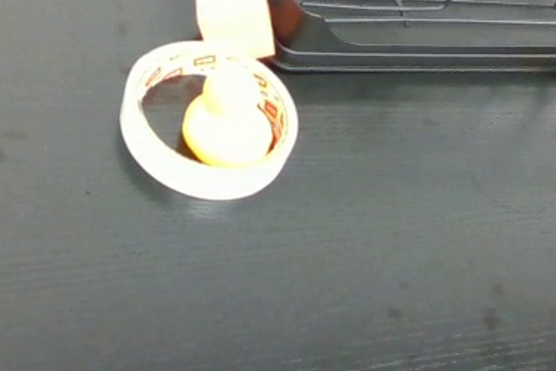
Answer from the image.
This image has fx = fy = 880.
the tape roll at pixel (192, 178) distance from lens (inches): 17.6
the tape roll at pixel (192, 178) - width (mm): 92
